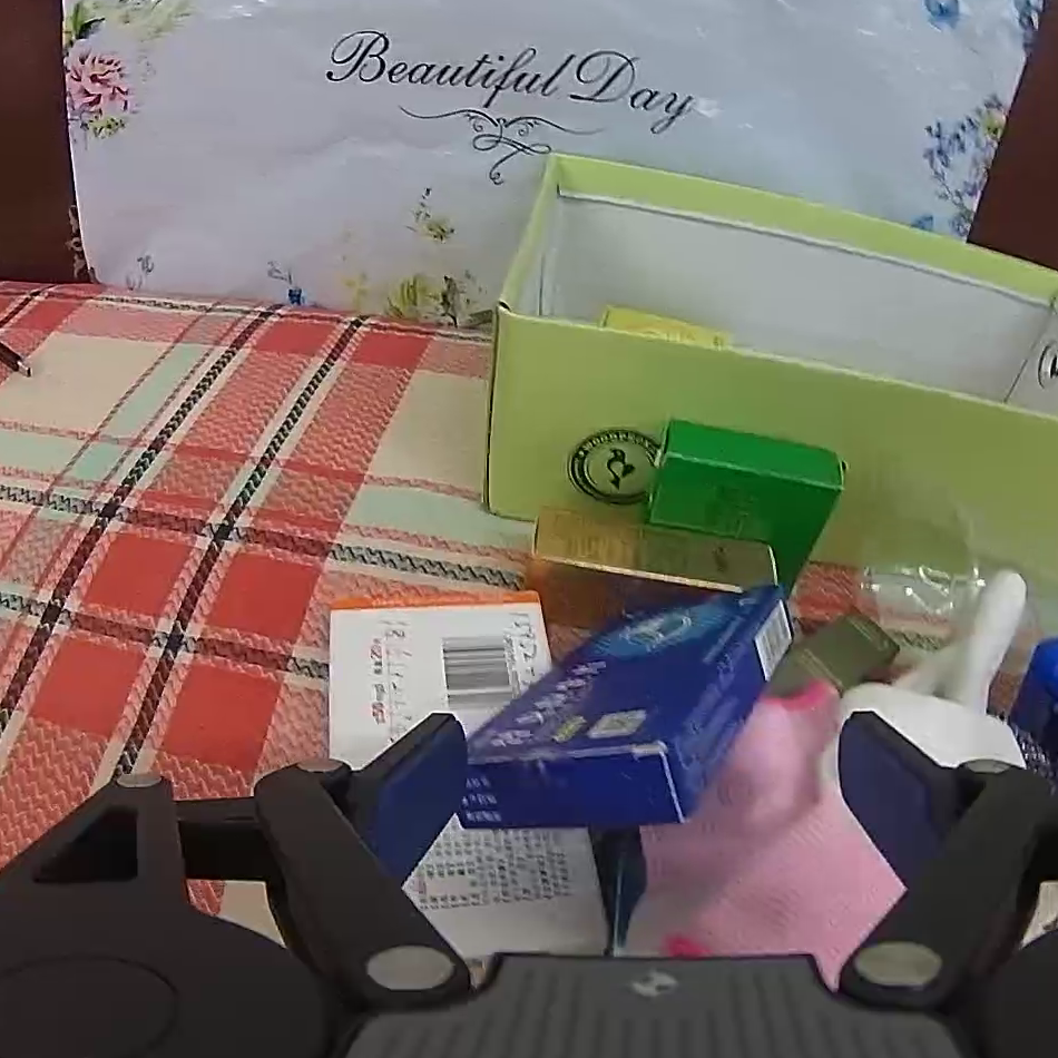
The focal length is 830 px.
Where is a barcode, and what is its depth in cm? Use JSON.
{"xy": [474, 664], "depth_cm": 23.4}
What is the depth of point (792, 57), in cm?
33.3
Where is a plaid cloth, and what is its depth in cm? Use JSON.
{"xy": [79, 572], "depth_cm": 24.2}
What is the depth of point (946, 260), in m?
0.389
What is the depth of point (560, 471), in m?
0.289
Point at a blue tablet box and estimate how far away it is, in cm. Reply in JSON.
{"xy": [623, 734], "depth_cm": 15.9}
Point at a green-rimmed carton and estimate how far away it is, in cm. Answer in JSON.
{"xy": [988, 418], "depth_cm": 26.8}
